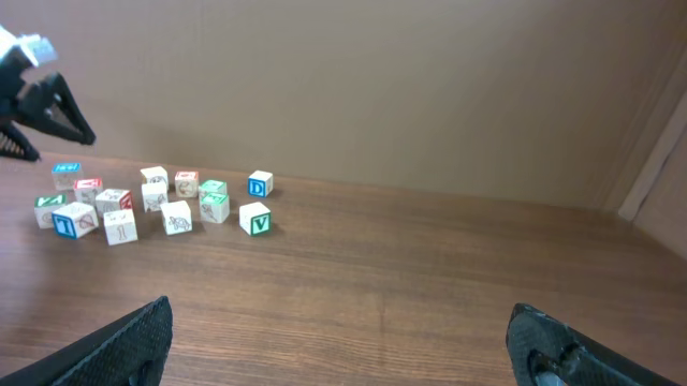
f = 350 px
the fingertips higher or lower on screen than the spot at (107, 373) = higher
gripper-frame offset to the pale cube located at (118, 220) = 0.256 m to the left, 0.123 m down and 0.273 m forward
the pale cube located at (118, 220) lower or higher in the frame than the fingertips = higher
